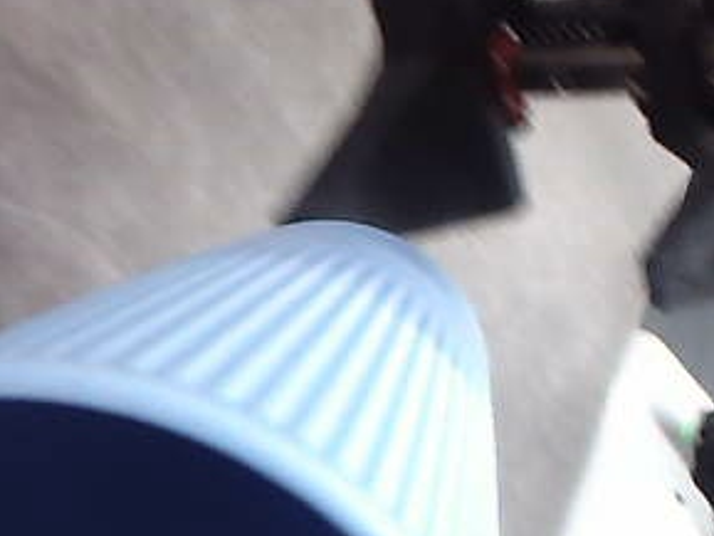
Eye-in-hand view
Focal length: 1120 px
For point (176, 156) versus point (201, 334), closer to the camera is point (201, 334).
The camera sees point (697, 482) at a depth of 51.5 centimeters.
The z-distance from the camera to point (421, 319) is 14.2 centimeters.
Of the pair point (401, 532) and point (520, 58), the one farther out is point (520, 58).
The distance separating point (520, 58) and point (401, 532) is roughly 19.0 centimeters.
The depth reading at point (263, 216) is 39.8 centimeters.
